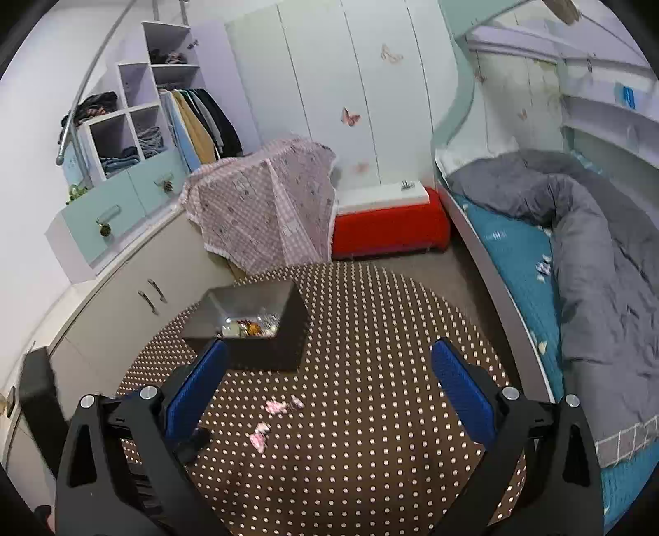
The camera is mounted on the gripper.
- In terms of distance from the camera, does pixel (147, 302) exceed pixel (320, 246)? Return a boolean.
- false
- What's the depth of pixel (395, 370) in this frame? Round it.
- 0.25 metres
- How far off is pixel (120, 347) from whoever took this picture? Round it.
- 0.62 metres
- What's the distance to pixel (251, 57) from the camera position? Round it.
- 1.17 metres
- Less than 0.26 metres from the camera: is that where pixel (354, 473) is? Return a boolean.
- true
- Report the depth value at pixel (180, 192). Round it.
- 1.09 metres
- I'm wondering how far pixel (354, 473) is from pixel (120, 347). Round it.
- 0.87 metres
